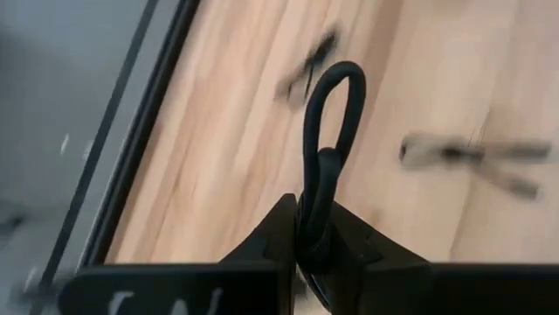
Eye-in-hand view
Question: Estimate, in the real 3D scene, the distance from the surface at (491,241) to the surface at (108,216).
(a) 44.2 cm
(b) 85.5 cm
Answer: a

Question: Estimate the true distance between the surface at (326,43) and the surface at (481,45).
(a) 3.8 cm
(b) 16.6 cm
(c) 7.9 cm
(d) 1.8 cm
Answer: b

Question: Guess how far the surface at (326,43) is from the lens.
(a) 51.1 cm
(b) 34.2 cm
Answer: b

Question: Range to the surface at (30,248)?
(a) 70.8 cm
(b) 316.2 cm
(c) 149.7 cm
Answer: c

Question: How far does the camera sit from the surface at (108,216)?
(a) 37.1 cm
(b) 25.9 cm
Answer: a

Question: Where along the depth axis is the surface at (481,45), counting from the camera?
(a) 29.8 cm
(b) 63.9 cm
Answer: a

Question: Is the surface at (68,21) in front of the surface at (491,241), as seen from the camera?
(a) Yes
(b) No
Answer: b

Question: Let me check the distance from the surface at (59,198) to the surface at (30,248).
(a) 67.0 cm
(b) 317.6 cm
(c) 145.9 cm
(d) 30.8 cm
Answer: d

